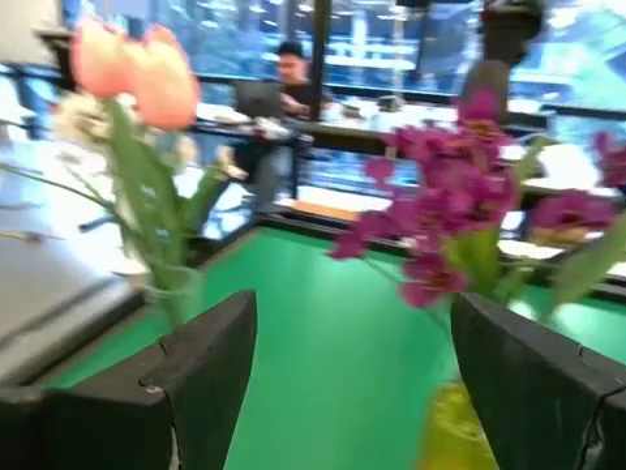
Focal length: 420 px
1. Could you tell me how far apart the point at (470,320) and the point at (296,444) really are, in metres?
roughly 0.338 metres
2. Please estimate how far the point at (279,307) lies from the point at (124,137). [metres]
About 0.358 metres.
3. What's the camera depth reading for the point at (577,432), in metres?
It's roughly 0.062 metres from the lens.
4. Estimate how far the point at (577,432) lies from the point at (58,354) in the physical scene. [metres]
Around 0.505 metres.
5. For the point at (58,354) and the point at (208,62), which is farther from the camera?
I'd go with the point at (208,62).
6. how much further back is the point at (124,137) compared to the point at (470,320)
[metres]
About 0.177 metres further away.
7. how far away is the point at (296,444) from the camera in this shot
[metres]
About 0.380 metres from the camera.
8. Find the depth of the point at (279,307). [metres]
I'd estimate 0.581 metres.
